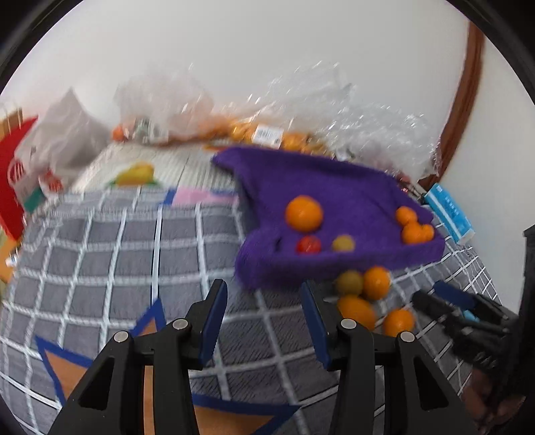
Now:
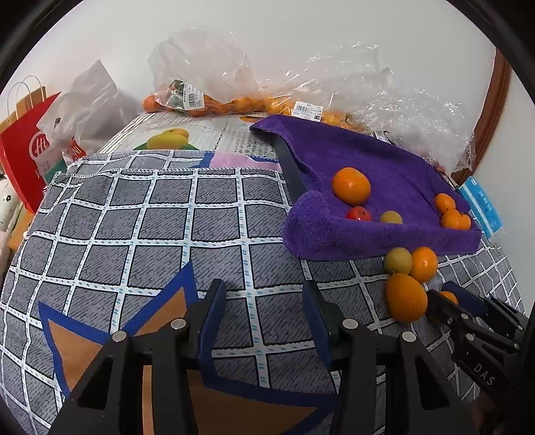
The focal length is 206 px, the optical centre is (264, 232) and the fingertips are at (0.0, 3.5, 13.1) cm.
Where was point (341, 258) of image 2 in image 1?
[292, 285]
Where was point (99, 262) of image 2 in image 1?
[83, 298]
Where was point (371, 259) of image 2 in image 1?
[322, 283]
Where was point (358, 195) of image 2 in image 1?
[310, 224]
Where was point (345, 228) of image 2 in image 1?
[291, 262]
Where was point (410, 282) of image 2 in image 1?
[359, 303]
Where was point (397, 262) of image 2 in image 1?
[347, 285]
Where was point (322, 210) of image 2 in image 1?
[268, 248]
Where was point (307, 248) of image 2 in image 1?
[257, 281]
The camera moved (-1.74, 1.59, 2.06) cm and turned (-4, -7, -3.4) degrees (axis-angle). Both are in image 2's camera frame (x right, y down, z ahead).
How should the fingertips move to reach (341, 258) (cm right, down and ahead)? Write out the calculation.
Same point in image 1: (292, 285)
Lens distortion: too large to triangulate
Depth ≈ 14.9 cm
Right of the camera ≈ 5.9 cm
Down from the camera ≈ 2.0 cm
From the fingertips = (right, down, depth) - fingertips = (5.9, 2.0, 14.9) - (0.0, 3.5, 13.1) = (5.9, -1.5, 1.8) cm
Between the fingers? no
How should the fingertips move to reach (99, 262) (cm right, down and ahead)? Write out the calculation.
Same point in image 1: (83, 298)
Lens distortion: too large to triangulate
Depth ≈ 11.3 cm
Right of the camera ≈ -12.0 cm
Down from the camera ≈ 2.2 cm
From the fingertips = (right, down, depth) - fingertips = (-12.0, 2.2, 11.3) - (0.0, 3.5, 13.1) = (-12.0, -1.3, -1.8) cm
Between the fingers? no
